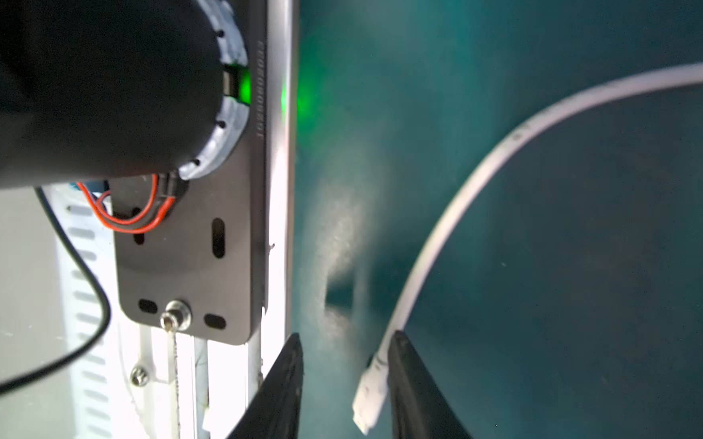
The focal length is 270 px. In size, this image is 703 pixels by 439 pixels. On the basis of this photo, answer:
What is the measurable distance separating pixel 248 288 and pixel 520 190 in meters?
0.102

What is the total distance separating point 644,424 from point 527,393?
0.036 metres

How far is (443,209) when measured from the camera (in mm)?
100

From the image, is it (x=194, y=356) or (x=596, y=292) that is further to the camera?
(x=194, y=356)

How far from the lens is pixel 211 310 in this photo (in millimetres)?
107

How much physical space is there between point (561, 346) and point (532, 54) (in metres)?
0.094

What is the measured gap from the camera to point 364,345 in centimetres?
11.7

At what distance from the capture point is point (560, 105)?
0.086 m

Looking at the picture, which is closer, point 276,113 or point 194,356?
point 276,113

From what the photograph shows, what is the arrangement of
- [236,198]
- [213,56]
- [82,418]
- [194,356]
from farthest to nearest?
1. [82,418]
2. [194,356]
3. [236,198]
4. [213,56]

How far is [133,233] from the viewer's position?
106 millimetres

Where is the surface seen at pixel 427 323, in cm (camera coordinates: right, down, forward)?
(3.0, 3.7, 11.0)

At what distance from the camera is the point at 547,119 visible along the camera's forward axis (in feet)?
0.285

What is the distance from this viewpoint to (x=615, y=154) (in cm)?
8.6

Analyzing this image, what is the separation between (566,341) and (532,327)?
0.038ft

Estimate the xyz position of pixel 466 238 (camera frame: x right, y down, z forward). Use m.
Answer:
(0.042, 0.006, 0.100)

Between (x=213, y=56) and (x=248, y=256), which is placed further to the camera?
(x=248, y=256)

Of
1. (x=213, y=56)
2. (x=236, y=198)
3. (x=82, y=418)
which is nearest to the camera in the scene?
(x=213, y=56)

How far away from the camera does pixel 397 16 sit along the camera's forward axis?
8.9 centimetres

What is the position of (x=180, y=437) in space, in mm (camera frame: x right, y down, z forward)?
(-88, 103, 142)

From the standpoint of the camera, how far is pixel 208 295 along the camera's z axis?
0.105 m

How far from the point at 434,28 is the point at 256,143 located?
0.234 feet

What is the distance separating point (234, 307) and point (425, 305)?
7.4 centimetres
